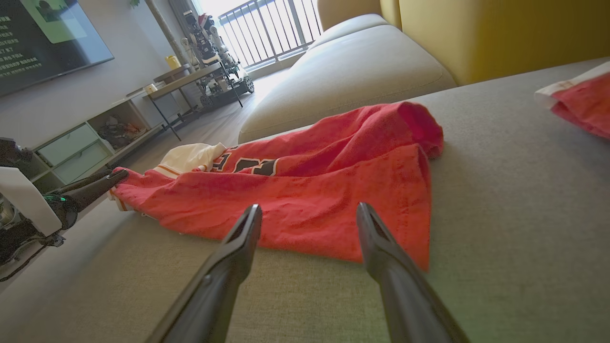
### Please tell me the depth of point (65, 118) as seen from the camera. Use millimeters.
1921 mm

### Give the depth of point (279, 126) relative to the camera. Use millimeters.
584 mm

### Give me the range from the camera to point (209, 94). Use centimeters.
289.9 cm

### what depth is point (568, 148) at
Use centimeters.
15.6 cm

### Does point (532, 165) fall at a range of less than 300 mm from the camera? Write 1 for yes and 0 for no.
1

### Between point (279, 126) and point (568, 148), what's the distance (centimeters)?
51.2 cm

